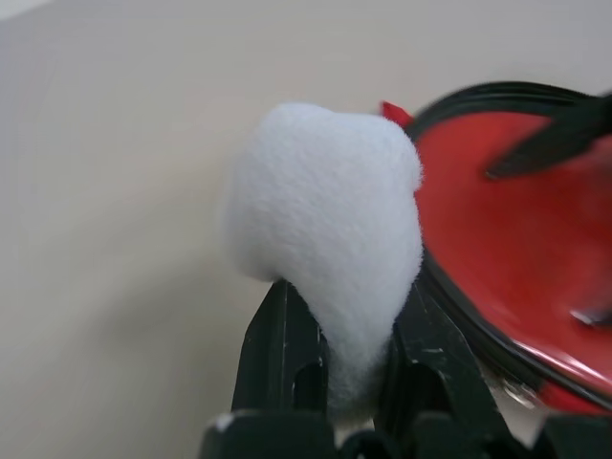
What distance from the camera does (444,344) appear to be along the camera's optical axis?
0.202ft

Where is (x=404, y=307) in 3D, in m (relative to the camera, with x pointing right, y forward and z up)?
(0.018, 0.067, -0.013)

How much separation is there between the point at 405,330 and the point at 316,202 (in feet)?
0.086

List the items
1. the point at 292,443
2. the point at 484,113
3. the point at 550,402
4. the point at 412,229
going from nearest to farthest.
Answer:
1. the point at 292,443
2. the point at 412,229
3. the point at 550,402
4. the point at 484,113

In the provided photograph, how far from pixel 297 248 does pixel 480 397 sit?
38mm

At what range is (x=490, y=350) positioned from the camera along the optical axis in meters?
0.145

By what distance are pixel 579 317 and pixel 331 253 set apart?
143mm

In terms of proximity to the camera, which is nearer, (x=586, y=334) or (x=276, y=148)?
(x=276, y=148)

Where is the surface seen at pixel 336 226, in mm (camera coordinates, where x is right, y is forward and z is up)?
(5, 63, 1)

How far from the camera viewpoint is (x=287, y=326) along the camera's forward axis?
6.2 centimetres

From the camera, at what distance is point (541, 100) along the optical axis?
0.225m

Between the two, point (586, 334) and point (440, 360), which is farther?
point (586, 334)

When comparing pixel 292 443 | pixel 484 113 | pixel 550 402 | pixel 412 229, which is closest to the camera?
pixel 292 443

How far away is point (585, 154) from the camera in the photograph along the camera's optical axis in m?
0.177

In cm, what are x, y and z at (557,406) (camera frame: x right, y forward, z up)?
(9.2, 13.7, -6.4)

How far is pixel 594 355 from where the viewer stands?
143mm

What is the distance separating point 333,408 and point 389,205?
3.7 cm

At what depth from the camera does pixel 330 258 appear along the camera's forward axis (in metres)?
0.063

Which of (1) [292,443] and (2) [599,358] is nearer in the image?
(1) [292,443]

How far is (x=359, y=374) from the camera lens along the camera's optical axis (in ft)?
0.212

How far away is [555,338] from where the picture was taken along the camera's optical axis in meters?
0.147
